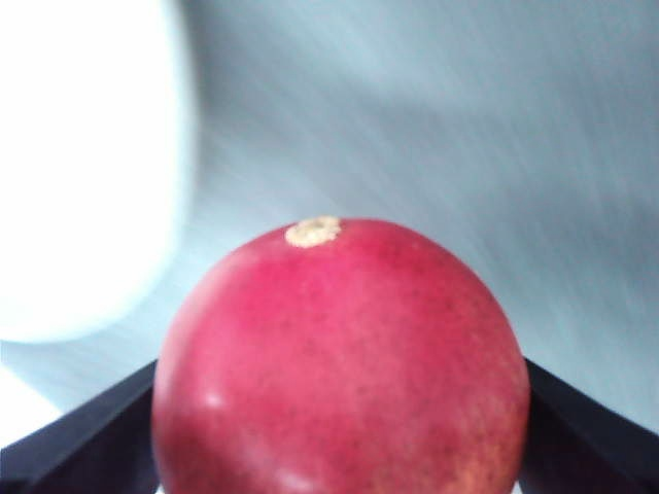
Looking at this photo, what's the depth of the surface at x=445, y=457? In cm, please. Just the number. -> 6.5
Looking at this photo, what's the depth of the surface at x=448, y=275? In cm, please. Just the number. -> 8.3
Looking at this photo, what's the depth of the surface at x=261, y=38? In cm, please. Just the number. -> 15.4
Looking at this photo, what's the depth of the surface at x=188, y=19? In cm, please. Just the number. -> 15.8
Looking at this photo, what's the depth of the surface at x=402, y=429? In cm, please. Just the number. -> 6.5
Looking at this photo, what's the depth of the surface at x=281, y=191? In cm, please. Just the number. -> 16.9
